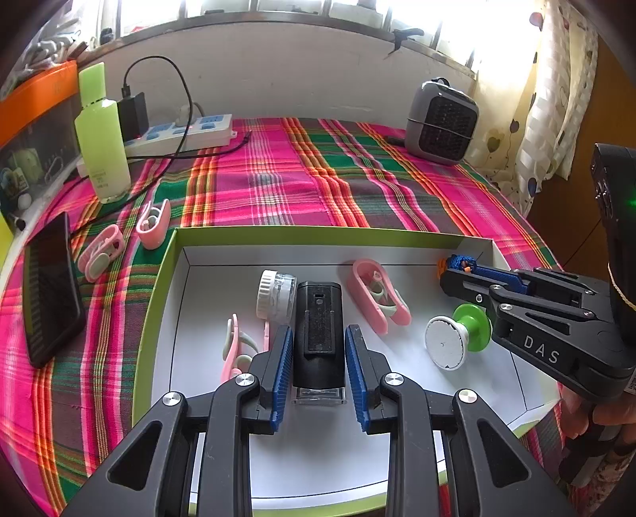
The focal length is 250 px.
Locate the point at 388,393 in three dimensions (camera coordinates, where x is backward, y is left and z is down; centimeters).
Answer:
(-7.3, -2.4, 4.2)

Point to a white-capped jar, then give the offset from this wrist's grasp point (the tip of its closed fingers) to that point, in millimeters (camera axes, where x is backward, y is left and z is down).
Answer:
(274, 296), offset (7, 22, -21)

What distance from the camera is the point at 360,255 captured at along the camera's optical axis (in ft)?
0.536

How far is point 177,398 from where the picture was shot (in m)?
0.064

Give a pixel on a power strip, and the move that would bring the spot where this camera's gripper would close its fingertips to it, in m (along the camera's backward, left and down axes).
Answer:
(206, 137), offset (-0.128, 0.143, -0.206)

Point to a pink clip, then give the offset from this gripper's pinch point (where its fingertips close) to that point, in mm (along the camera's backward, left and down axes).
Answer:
(378, 298), offset (-14, -37, -17)

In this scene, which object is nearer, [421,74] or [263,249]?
[263,249]

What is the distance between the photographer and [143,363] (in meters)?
0.082

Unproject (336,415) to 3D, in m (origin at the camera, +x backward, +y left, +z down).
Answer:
(-0.110, -0.009, 0.075)

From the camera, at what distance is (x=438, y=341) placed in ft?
0.423

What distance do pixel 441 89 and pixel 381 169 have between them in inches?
6.76

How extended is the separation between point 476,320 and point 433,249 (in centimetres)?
6.5

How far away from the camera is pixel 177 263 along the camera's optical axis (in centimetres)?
13.2

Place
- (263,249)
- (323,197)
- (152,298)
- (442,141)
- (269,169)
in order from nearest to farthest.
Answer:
(152,298)
(263,249)
(323,197)
(269,169)
(442,141)

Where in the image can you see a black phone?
[52,286]

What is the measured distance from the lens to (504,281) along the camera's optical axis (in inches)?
5.24

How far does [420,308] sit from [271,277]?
10.4 centimetres

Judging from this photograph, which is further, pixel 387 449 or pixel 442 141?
pixel 442 141

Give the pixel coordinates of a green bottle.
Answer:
(103, 135)

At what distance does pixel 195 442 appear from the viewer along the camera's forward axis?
62mm

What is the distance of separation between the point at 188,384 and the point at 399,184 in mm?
283

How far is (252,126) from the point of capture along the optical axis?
0.332m
